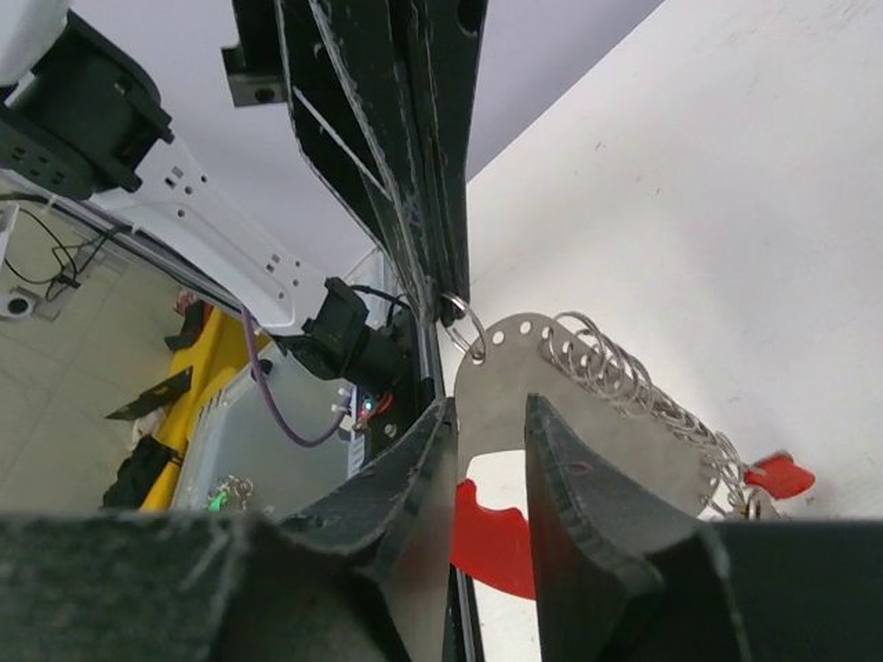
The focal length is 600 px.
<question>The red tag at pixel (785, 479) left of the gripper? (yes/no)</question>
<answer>no</answer>
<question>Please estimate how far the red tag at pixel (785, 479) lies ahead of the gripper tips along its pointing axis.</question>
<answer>~2.3 inches</answer>
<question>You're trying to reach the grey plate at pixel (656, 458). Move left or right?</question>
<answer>right</answer>
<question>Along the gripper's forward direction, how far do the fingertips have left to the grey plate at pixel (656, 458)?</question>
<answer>~0.8 inches</answer>
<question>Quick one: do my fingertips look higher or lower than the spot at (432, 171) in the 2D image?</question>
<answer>lower</answer>
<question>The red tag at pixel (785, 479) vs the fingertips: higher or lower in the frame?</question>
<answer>lower</answer>
